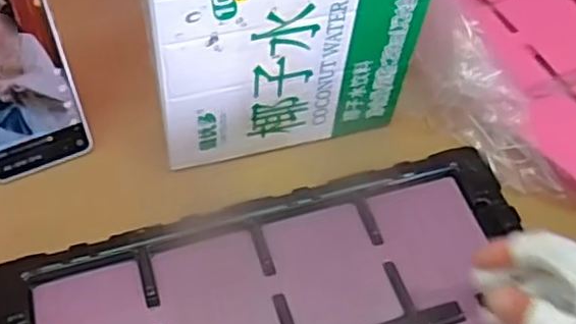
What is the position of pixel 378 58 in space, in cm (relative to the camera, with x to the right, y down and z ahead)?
(6.3, -7.3, 47.6)

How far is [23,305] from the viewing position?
17.60 inches

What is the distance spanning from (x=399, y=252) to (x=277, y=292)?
9.2 cm

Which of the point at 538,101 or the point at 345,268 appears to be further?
the point at 538,101

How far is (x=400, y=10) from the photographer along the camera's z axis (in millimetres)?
438

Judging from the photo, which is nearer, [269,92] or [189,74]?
[189,74]

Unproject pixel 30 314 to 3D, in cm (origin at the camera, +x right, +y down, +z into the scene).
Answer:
(-17.1, 10.0, 44.6)

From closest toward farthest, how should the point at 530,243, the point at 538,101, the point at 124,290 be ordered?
the point at 530,243 < the point at 124,290 < the point at 538,101

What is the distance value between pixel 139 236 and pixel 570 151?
338mm

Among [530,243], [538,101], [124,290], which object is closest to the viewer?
[530,243]

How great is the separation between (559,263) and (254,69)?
0.696 ft

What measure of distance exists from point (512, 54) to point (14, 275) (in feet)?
1.444

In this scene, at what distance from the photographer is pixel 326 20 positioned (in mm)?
429

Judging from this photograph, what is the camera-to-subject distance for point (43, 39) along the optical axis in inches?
18.40

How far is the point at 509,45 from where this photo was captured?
1.986 feet

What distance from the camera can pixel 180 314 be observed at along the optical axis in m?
0.457

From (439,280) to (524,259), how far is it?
10.1 centimetres

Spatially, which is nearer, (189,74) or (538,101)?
(189,74)

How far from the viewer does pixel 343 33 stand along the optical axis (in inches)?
17.44

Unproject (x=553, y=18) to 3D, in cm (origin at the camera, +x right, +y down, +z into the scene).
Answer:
(24.0, -13.2, 63.0)

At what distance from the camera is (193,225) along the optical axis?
1.598 feet

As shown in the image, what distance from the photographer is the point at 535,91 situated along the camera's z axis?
577 mm

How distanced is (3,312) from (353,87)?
0.285 meters
